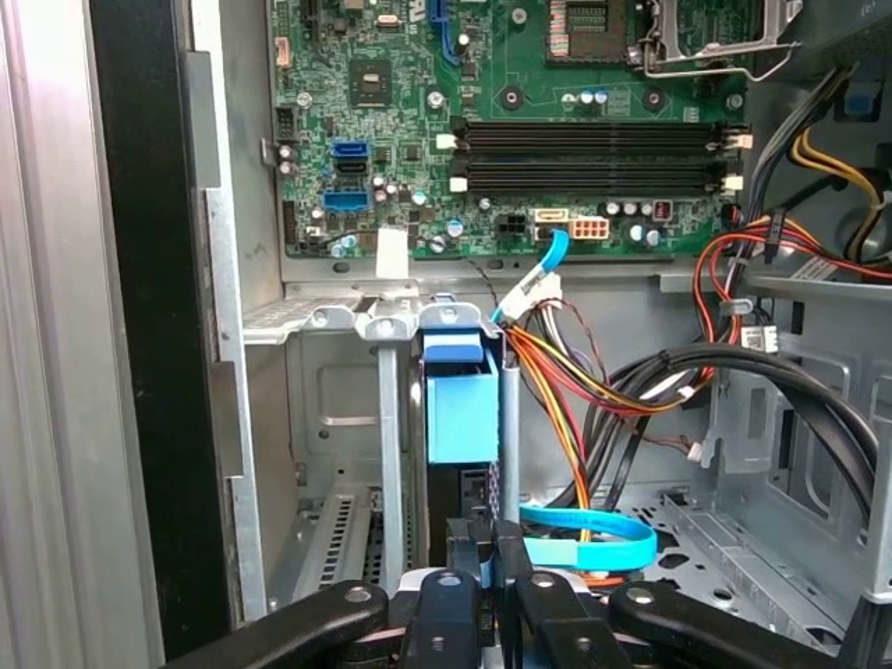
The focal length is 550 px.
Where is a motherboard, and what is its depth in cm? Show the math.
Location: (478, 126)
Edges: (275, 129), (744, 129)
Size in pixels = 744 - 275 = 469 px
Physical size ≈ 23.9 cm
Depth = focal length * physical size / size in pixels = 550 * 23.9 / 469 = 28.0 cm
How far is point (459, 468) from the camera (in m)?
0.170
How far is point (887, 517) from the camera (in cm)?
17.1
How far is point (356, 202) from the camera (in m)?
0.285
